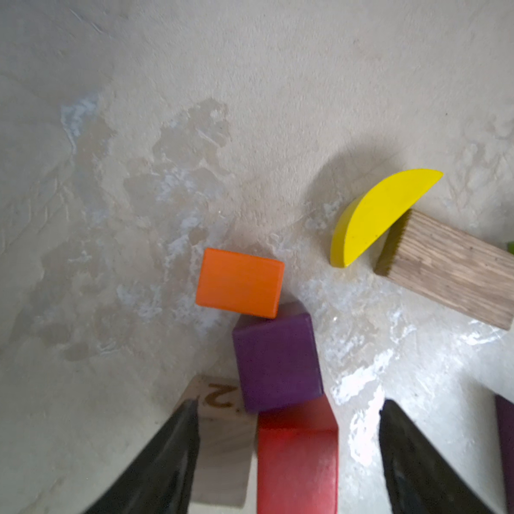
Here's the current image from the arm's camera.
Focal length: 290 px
**Question:** Distance check: which is farther from the gripper's fingertips, the brown wooden block at 454,270 or the pale block at 219,427?
**Answer:** brown wooden block

**Question:** Which vertical direction, in this photo, should the gripper move to put distance between itself and the orange block at 240,283?
**Answer:** down

**Question:** Pretend the robot grabs the brown wooden block at 454,270 and brings it to the orange block at 240,283. Does the gripper carry it left or right in the frame?
**Answer:** left

